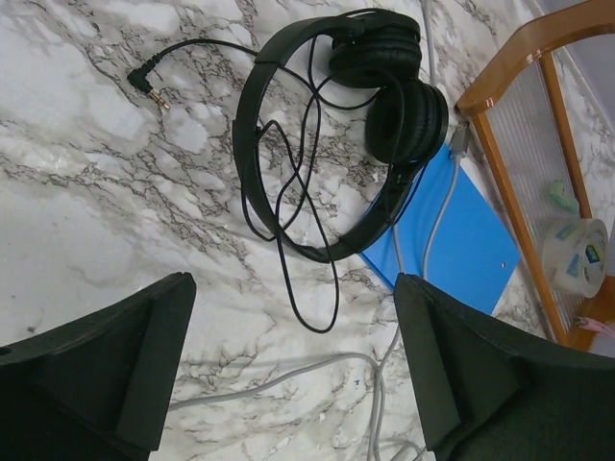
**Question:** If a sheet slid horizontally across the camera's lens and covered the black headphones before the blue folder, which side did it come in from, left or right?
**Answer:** left

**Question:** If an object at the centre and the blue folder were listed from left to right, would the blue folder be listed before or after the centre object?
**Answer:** after

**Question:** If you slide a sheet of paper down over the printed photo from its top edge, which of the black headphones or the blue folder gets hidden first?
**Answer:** the black headphones

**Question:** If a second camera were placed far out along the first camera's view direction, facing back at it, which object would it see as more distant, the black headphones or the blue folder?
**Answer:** the black headphones

